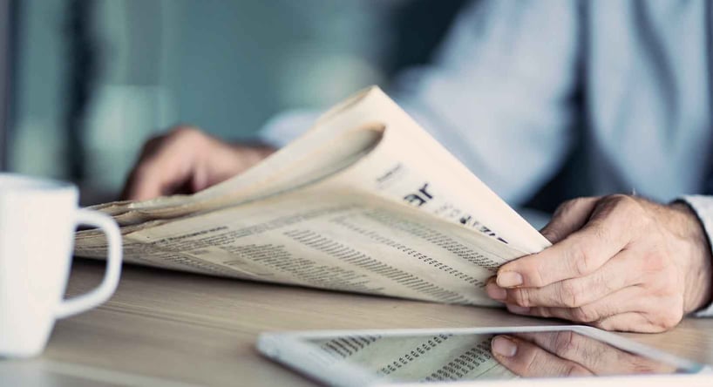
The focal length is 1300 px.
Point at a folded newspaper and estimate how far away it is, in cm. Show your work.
Pixel: (336, 216)
Edges: (78, 234), (532, 227)
Apparent size = √((532 − 78)² + (234 − 227)²) = 454 px
True size ≈ 32.0 cm
Distance from the camera = focal length × true size / apparent size = 1300 × 32.0 / 454 = 91.6 cm
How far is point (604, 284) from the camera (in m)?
0.999
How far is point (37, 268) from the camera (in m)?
0.778
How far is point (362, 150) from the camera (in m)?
0.849
